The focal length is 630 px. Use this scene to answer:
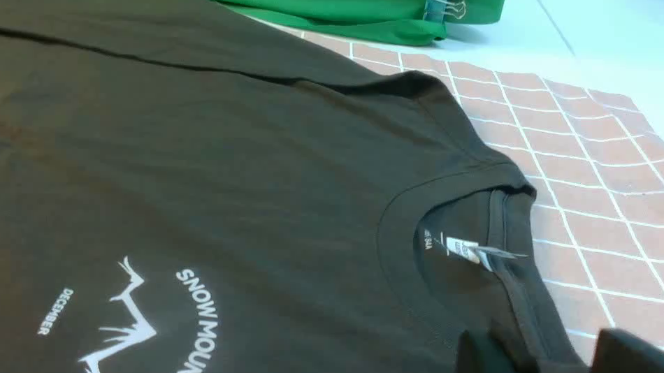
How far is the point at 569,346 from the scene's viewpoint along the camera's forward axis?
33.0 centimetres

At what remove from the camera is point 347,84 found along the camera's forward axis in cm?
52.5

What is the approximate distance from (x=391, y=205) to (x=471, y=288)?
79mm

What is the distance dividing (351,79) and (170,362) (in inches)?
12.62

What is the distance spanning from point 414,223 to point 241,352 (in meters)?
0.153

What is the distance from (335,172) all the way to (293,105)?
3.53 inches

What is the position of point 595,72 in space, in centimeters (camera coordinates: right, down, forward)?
(26.5, -11.5, 66.1)

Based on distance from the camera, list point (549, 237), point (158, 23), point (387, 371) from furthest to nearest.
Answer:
point (158, 23) → point (549, 237) → point (387, 371)

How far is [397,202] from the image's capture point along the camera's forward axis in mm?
412

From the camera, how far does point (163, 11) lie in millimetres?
568

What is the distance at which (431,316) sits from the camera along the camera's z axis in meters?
0.332

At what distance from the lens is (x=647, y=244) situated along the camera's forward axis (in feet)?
1.435

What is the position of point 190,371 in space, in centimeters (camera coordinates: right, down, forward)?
(-6.2, 8.1, 27.2)

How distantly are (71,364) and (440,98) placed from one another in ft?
1.199

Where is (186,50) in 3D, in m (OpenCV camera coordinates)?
(-0.121, -0.113, 0.526)

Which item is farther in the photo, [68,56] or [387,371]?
[68,56]

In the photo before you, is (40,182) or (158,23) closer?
(40,182)

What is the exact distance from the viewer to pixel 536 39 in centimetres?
70.3

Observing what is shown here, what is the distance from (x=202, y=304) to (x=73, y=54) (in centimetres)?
27.6

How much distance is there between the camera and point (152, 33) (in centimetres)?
53.7

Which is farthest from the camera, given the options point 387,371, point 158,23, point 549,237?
point 158,23

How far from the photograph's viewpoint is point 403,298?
1.113 ft
